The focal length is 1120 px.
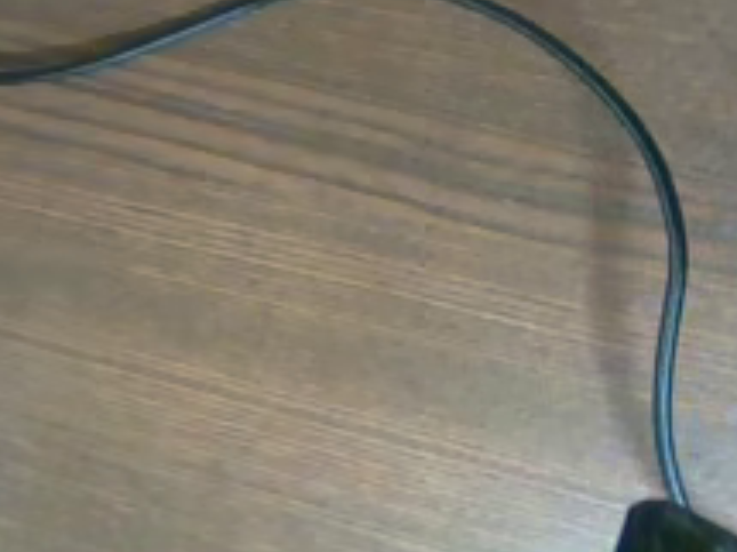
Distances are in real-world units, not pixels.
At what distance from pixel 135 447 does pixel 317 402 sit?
0.062 m

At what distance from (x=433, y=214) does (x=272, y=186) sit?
51mm

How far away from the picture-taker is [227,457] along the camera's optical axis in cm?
37.4

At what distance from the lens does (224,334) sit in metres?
0.370

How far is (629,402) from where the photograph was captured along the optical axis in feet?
1.214

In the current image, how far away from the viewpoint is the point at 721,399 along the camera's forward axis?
37.0cm

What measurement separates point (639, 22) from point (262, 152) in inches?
4.74

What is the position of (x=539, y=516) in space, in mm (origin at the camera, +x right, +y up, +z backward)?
(49, -72, -374)

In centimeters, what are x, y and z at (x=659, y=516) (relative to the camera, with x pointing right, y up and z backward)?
(2.2, -1.9, -10.0)

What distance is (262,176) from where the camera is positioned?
1.198ft

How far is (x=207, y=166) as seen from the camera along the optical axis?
0.365 meters

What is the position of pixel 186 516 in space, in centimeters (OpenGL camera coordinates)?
(-6.0, -7.9, -37.6)

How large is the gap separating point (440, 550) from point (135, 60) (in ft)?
0.603

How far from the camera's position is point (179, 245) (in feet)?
1.207

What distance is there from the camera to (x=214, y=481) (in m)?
0.375

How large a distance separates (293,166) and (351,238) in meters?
0.029

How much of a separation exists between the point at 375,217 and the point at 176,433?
0.097 meters

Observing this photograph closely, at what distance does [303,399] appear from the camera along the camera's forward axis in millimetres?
372
